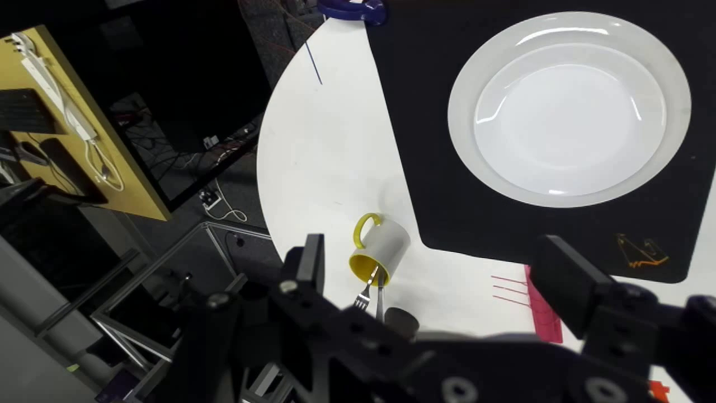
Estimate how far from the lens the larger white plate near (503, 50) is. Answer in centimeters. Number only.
42.0
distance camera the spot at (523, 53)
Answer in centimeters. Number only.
41.5
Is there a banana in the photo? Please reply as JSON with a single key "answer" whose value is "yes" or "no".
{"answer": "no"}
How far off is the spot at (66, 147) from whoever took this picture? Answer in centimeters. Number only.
126.9
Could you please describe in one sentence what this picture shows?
A robot's wrist or gripper camera looks down on a white table with a white dish on a black mat, a mug lying on its side with cutlery in it, and a pinkish-red item, with cables and other equipment in the background.
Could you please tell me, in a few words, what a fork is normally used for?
Picking up and eating food
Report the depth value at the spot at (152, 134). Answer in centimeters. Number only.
236.1
